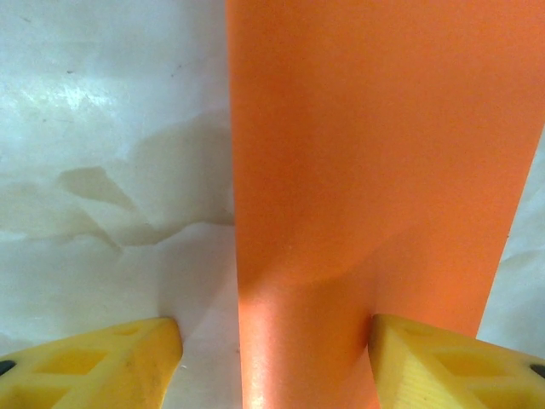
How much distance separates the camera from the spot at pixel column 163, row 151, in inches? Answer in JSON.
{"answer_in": 2.9}
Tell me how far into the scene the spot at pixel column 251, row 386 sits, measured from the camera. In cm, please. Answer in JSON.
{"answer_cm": 9.9}
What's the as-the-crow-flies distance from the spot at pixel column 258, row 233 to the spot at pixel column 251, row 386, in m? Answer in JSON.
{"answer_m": 0.051}
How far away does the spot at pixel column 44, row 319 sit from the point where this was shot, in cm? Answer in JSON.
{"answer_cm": 8.1}
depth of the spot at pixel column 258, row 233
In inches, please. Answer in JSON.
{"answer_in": 3.1}
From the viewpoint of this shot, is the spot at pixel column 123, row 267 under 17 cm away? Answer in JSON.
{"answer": true}
